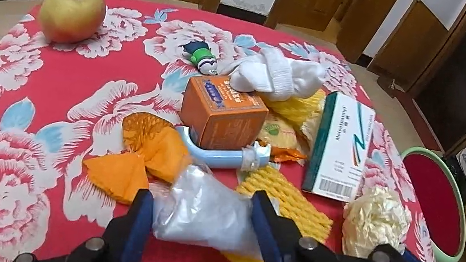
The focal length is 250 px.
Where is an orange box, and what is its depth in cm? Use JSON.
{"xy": [222, 118], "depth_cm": 16.9}
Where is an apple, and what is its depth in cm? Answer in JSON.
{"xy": [72, 12], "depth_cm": 20.3}
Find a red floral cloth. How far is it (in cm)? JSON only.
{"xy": [1, 186], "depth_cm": 13.1}
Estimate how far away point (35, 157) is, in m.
0.15
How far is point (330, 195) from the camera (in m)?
0.19
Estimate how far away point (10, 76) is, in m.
0.19
